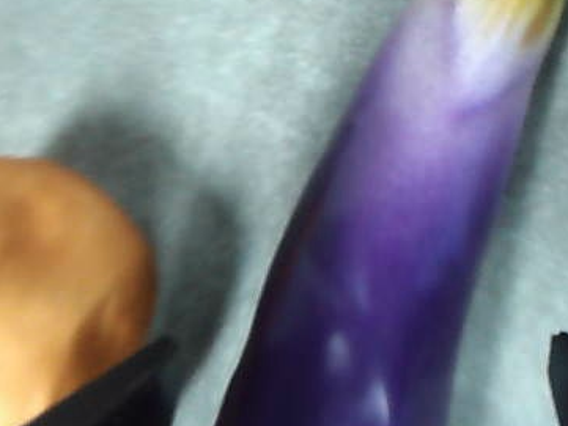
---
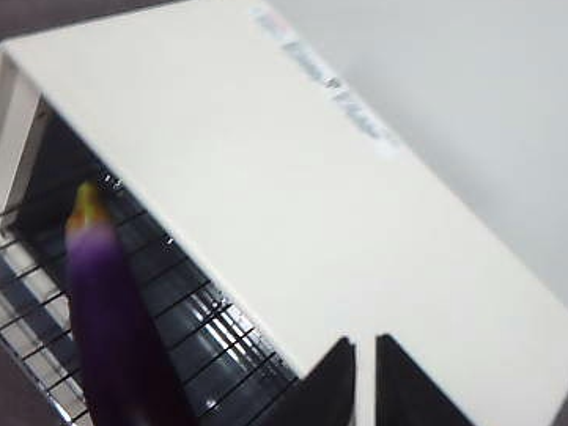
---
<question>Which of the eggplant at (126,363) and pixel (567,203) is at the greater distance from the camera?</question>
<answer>Pixel (567,203).</answer>
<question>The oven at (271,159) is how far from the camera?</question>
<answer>About 43.5 cm.</answer>
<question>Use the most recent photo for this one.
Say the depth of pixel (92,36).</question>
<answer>About 43.2 cm.</answer>
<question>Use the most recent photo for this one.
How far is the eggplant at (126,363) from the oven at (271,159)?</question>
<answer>About 14.4 cm.</answer>
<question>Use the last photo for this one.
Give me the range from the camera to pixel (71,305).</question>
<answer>About 44.8 cm.</answer>
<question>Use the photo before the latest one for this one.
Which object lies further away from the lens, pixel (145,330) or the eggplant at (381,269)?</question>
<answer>Pixel (145,330).</answer>
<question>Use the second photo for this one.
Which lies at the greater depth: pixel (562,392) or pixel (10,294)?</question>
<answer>Pixel (10,294).</answer>
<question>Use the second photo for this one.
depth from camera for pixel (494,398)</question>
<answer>About 39.6 cm.</answer>
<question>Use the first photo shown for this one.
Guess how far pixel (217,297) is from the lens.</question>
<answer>About 16.4 cm.</answer>
